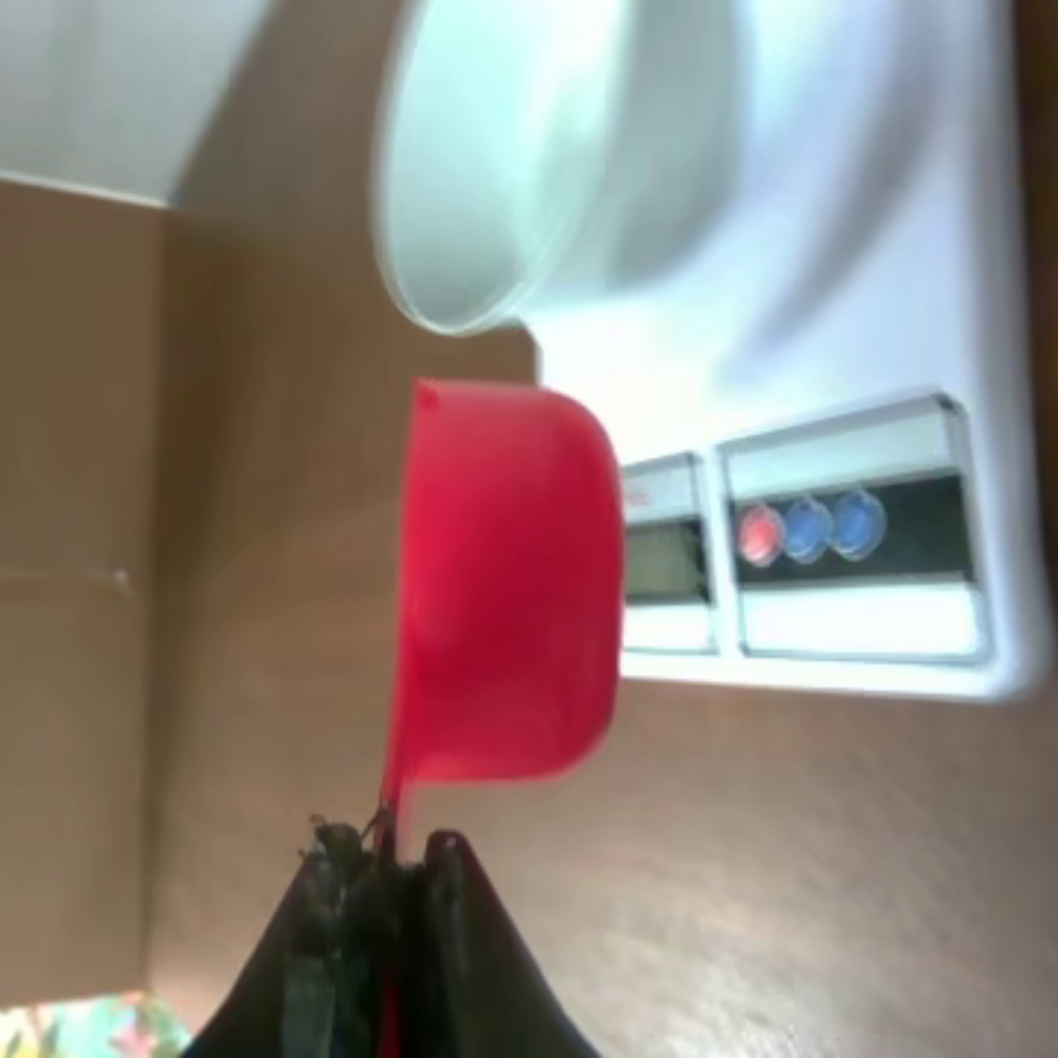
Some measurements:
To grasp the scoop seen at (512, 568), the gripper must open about 26 millimetres.
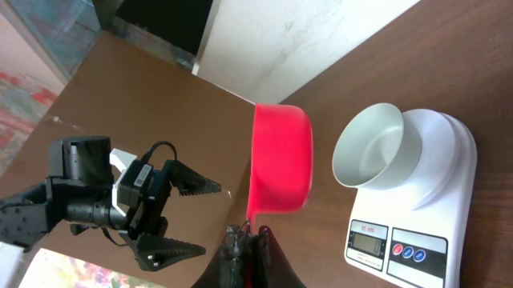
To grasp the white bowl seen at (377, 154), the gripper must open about 113 millimetres.
